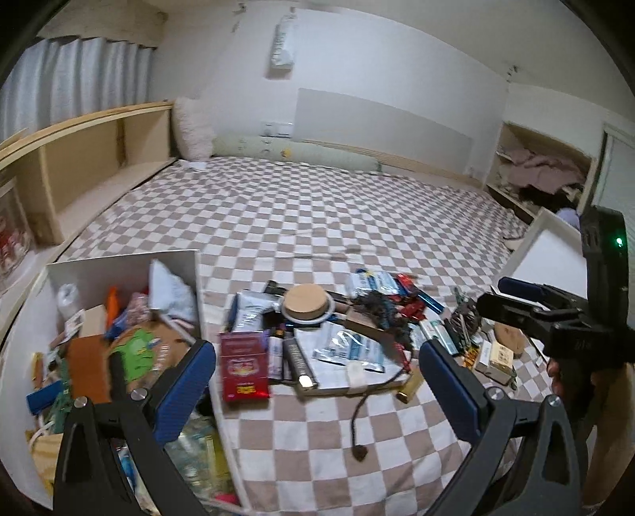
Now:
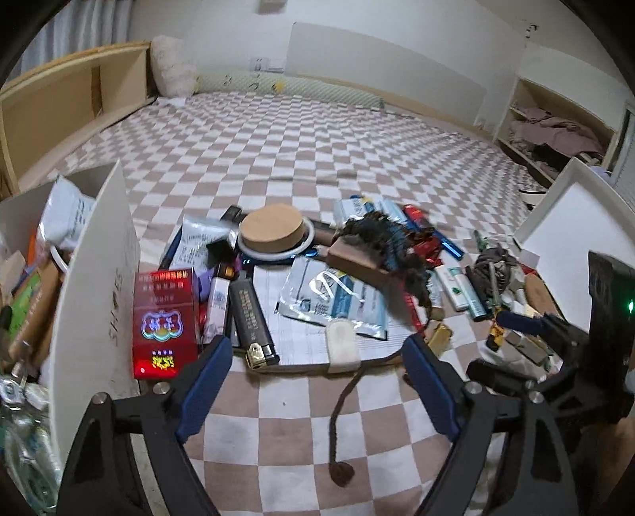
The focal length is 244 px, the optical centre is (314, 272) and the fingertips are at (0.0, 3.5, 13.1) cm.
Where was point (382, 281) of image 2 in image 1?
[380, 336]
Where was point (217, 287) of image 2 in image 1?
[274, 343]
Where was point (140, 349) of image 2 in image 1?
[228, 382]
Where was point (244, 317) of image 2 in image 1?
[295, 361]
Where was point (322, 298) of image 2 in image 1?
[342, 348]
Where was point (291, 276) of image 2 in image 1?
[321, 334]
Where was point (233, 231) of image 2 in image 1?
[276, 302]
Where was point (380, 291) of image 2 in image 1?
[378, 342]
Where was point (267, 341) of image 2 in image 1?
[310, 375]
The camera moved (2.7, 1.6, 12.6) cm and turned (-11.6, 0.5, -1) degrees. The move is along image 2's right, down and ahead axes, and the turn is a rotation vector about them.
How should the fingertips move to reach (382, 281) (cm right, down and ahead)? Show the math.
Same point in image 1: (380, 336)
Lens distortion: small
Without the rotation = (380, 336) rotated by (11.6, -0.5, 1) degrees = (375, 286)
Parallax in x = 375 - 382 = -7 px, too small to triangulate
Depth by eye ≈ 21.6 cm
Right of the camera ≈ 6.2 cm
Down from the camera ≈ 0.9 cm
From the fingertips = (right, down, depth) - fingertips = (6.2, 0.9, 21.6) - (0.0, 3.5, 13.1) = (6.2, -2.6, 8.5) cm
If I closed now, would that point be between the fingertips? no
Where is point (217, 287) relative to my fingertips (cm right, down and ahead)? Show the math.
Same point in image 1: (274, 343)
Lens distortion: small
Without the rotation = (274, 343) rotated by (11.6, -0.5, 1) degrees = (273, 291)
Parallax in x = 273 - 217 = 56 px
Pixels from centre = 273 - 314 = -41 px
Depth = (focal length * move right - pixels from centre * move ahead) / parallax = (244 * 2.7 - (-41) * 12.6) / 56 = (658.8 - (-516.6)) / 56 = 1175.4 / 56 = 21.0 cm
Right of the camera ≈ -9.0 cm
Down from the camera ≈ 1.4 cm
From the fingertips = (right, down, depth) - fingertips = (-9.0, 1.4, 21.0) - (0.0, 3.5, 13.1) = (-9.0, -2.1, 7.9) cm
If I closed now, would that point be between the fingertips? no
